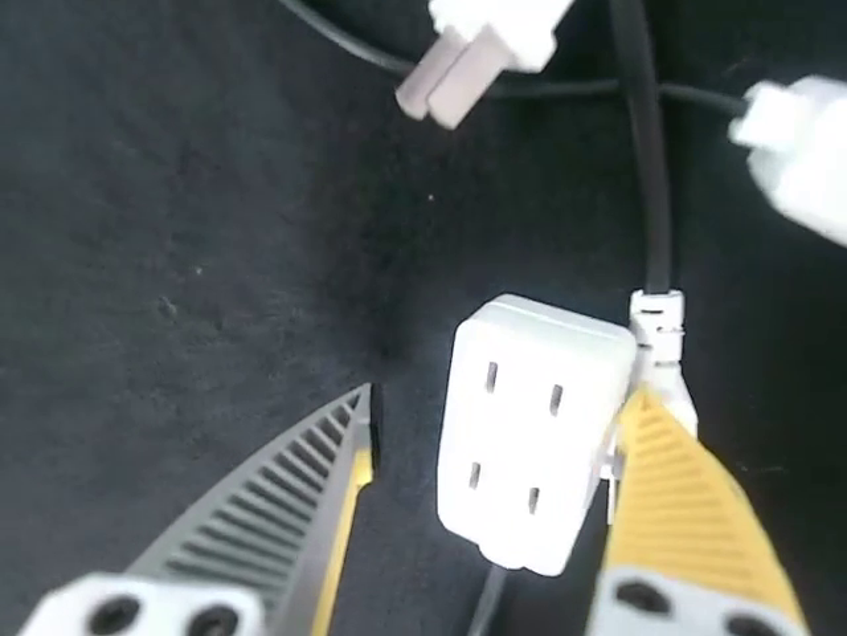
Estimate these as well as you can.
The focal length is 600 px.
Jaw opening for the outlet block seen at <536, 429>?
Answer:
Close to 1.2 in.
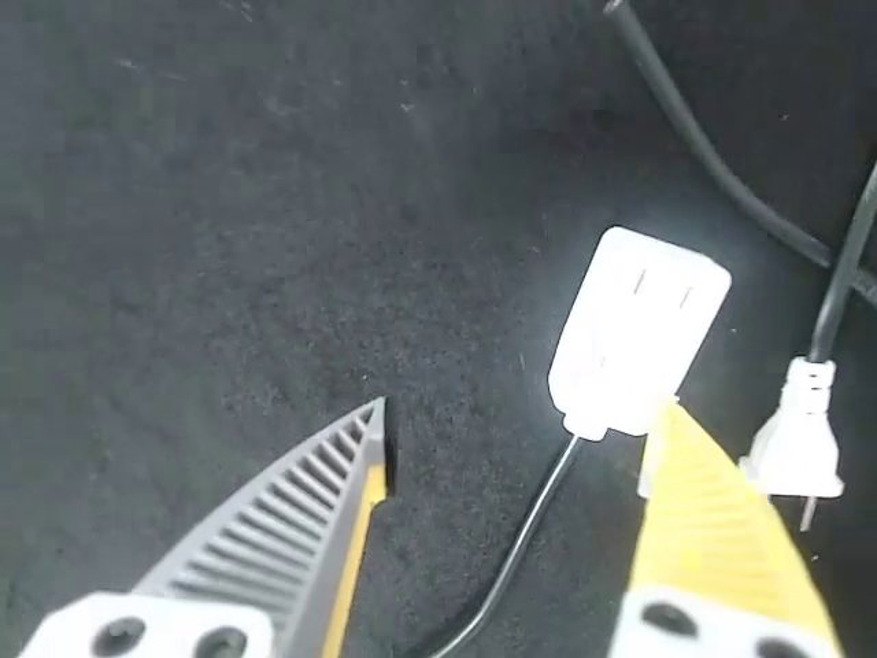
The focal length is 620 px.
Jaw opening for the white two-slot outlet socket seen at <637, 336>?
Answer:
Close to 1.3 in.
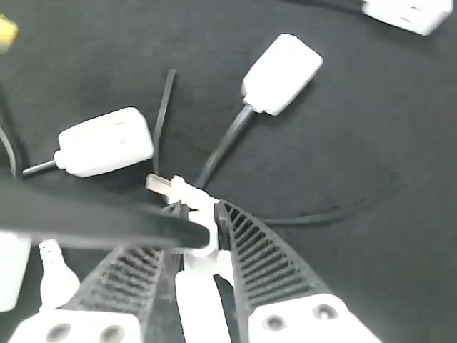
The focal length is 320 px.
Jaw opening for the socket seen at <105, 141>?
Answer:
Close to 1.3 in.
